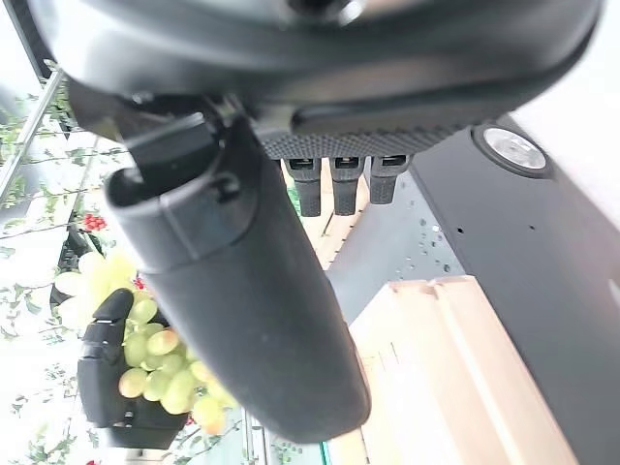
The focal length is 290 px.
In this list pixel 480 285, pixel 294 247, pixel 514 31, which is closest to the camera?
pixel 514 31

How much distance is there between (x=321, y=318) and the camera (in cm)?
6.9

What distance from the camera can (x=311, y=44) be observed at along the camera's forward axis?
0.043 meters

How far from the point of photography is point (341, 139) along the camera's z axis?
77mm

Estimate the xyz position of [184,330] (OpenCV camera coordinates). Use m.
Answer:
(-0.026, 0.019, 0.062)

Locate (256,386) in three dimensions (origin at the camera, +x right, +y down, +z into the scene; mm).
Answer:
(-12, 33, 67)

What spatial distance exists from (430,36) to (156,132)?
4.6 centimetres

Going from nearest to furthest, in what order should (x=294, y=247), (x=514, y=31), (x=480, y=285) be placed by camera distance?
(x=514, y=31) < (x=294, y=247) < (x=480, y=285)

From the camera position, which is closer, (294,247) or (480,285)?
(294,247)

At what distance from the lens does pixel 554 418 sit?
31.3 cm

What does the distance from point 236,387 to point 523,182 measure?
64.0 cm

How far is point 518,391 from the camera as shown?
1.060ft

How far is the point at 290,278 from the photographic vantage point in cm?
6.2

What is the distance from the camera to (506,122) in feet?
2.213

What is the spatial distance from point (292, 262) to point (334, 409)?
0.142 ft

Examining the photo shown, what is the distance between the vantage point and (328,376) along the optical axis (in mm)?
74

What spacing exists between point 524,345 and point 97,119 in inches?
17.72

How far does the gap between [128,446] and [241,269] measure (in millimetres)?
303

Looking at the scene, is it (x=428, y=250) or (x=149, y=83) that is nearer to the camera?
(x=149, y=83)

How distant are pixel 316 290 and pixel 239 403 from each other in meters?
0.035

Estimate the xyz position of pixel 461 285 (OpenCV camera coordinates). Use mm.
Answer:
(200, 58, 390)

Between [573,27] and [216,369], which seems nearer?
[573,27]

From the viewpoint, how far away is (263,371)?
6.6cm
